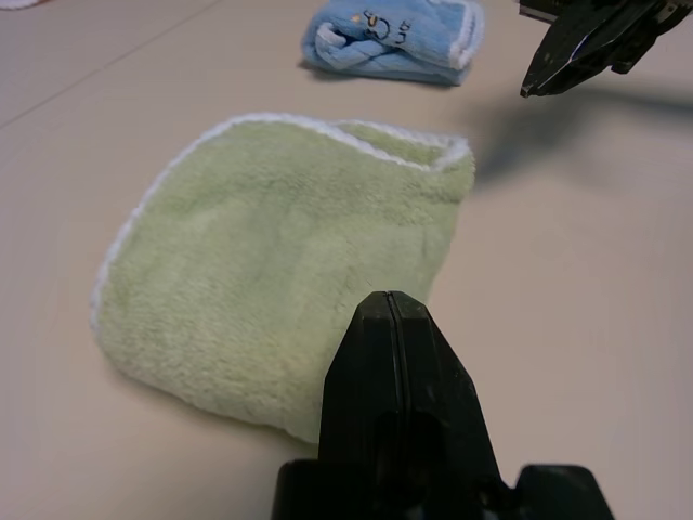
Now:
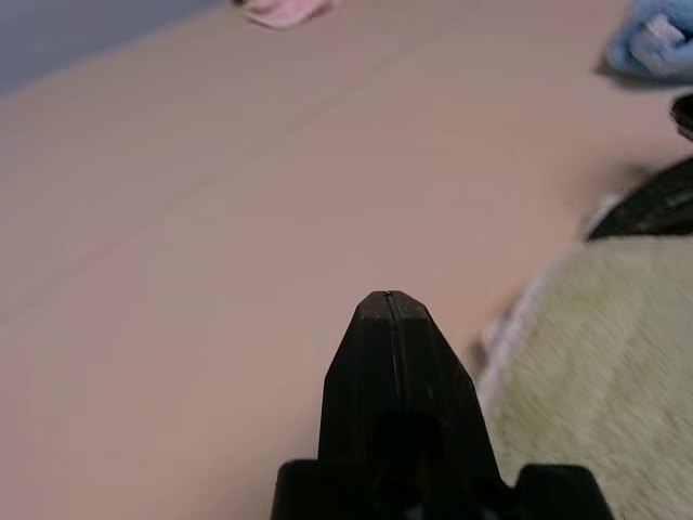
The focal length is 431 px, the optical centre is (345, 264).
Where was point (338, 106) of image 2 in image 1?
[64, 101]
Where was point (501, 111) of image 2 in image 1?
[221, 100]
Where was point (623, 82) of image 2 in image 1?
[318, 74]
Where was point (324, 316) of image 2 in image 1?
[31, 299]
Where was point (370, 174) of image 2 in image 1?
[92, 165]
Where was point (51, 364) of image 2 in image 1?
out of view
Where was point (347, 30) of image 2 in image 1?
[81, 22]
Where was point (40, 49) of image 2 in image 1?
out of view
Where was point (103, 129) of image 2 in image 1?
out of view
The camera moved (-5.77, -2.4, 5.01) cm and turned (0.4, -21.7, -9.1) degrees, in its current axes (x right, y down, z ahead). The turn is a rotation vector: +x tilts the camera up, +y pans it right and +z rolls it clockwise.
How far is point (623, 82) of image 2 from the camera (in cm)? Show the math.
In image 1: (318, 74)
Lens distortion: small
With the camera's turn undone = (318, 74) rotated by (-0.4, 21.7, 9.1) degrees = (518, 77)
Shift in x = 518 − 623 = -105 px
Pixels from centre = 518 − 345 = 173 px
Depth = (focal length × move right − pixels from centre × move ahead) / shift = (431 × (-5.77) − 173 × 5.01) / (-105) = (-2486.87 − 866.73) / (-105) = -3353.6 / (-105) = 31.9 cm
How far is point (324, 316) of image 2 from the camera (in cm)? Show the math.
In image 1: (31, 299)
Lens distortion: small
With the camera's turn undone = (31, 299) rotated by (-0.4, 21.7, 9.1) degrees = (233, 266)
Shift in x = 233 − 324 = -91 px
Pixels from centre = 233 − 345 = -112 px
Depth = (focal length × move right − pixels from centre × move ahead) / shift = (431 × (-5.77) − (-112) × 5.01) / (-91) = (-2486.87 − (-561.12)) / (-91) = -1925.75 / (-91) = 21.2 cm
